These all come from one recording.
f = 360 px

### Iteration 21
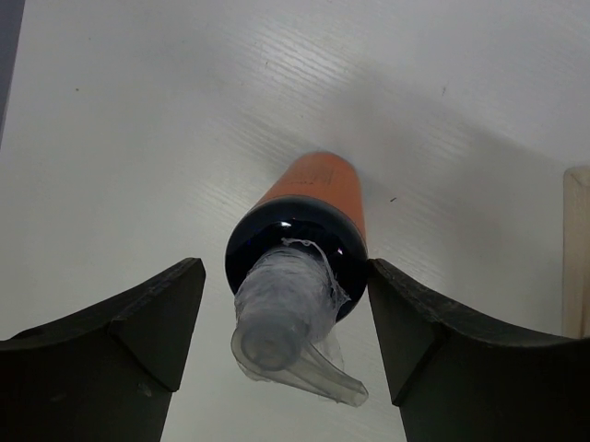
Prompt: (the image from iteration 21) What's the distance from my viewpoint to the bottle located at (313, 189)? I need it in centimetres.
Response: 14.9

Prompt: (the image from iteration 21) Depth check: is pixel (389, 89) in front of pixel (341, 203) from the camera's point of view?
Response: No


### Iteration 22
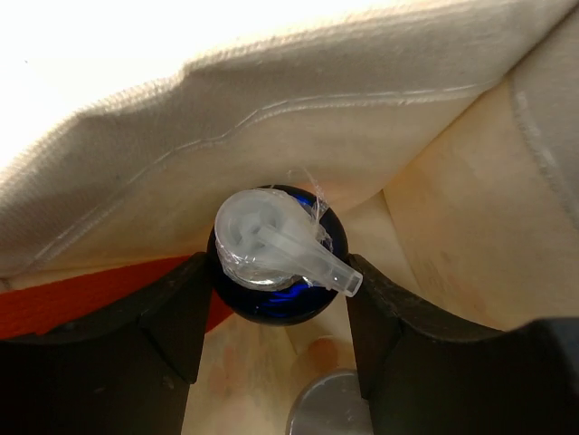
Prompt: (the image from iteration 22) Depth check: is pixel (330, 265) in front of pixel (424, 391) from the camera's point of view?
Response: No

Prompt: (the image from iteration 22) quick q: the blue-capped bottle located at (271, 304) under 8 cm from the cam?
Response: No

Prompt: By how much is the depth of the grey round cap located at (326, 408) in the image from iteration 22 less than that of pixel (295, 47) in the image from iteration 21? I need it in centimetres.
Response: 10.6

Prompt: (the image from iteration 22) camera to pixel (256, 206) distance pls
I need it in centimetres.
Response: 12.7

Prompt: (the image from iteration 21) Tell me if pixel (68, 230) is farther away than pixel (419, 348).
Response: Yes

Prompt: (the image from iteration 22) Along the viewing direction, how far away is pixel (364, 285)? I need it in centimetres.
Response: 11.1

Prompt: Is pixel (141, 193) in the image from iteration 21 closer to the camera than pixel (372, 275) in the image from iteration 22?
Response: No

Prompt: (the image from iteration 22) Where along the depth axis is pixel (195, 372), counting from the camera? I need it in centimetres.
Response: 12.3

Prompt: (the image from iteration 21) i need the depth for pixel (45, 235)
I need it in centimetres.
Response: 30.6

